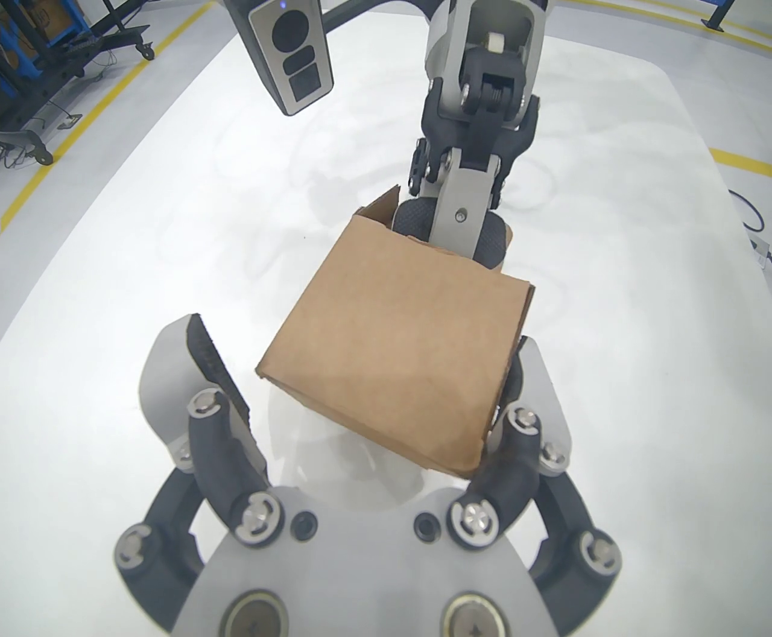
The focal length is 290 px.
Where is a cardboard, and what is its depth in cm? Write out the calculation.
Location: (398, 341)
Endpoints: (316, 274), (500, 392)
Apparent size = √((500 − 316)² + (392 − 274)²) = 219 px
Physical size ≈ 8.1 cm
Distance from the camera = focal length × physical size ÷ apparent size = 290 × 8.1 ÷ 219 = 10.7 cm
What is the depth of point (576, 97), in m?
0.305
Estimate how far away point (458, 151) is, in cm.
11.7
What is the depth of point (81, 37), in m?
1.615
